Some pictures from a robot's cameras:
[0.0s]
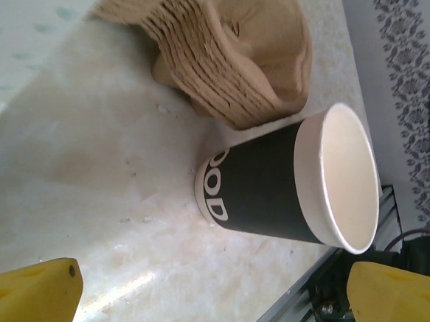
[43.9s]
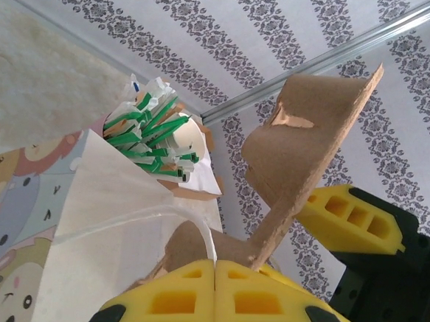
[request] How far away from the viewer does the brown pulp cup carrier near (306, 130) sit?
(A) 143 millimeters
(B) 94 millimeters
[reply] (A) 143 millimeters
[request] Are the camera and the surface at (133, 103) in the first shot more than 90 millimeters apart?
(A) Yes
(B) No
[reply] (A) Yes
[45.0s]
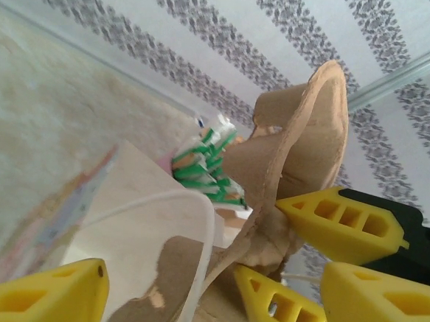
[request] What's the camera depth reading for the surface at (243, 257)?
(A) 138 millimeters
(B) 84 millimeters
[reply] (A) 138 millimeters
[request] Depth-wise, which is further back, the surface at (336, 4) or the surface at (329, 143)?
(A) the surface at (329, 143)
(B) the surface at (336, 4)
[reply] (B) the surface at (336, 4)
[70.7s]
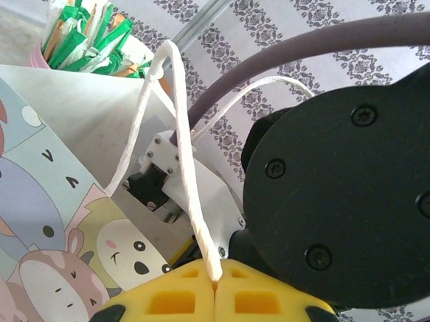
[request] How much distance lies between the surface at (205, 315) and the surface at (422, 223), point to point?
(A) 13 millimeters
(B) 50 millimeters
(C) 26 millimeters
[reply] (B) 50 millimeters
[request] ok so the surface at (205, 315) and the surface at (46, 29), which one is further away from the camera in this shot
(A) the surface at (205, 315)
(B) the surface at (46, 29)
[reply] (B) the surface at (46, 29)
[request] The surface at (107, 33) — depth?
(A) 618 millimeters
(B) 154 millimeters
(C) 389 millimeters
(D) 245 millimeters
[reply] (C) 389 millimeters
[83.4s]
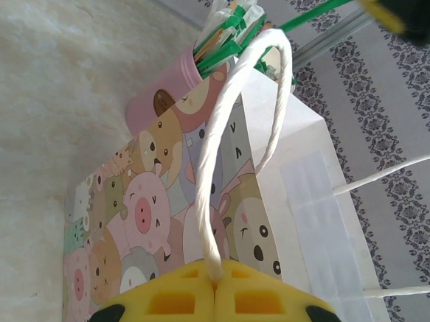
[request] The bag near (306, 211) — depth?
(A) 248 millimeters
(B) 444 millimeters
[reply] (A) 248 millimeters
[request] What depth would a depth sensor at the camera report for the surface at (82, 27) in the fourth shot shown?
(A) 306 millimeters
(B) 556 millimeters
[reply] (A) 306 millimeters
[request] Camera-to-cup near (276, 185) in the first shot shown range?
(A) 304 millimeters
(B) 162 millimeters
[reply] (B) 162 millimeters
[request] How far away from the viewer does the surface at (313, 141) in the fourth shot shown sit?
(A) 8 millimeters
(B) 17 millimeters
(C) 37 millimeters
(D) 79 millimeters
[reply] (D) 79 millimeters
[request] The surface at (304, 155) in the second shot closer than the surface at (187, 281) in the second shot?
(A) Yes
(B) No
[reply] (B) No
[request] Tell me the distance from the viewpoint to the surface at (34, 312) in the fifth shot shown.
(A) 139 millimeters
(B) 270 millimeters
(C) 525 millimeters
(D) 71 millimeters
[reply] (B) 270 millimeters
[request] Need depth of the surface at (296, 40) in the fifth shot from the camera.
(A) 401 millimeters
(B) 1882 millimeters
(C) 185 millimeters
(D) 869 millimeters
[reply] (D) 869 millimeters
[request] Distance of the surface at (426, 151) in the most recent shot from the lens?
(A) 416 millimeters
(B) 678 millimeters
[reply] (B) 678 millimeters
